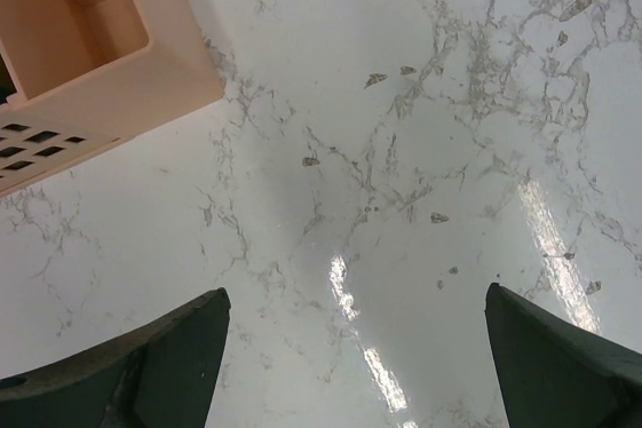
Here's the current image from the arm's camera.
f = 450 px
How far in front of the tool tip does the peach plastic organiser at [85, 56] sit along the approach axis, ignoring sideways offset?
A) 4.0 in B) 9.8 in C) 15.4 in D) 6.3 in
D) 6.3 in
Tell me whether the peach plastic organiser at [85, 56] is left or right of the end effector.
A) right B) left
B) left
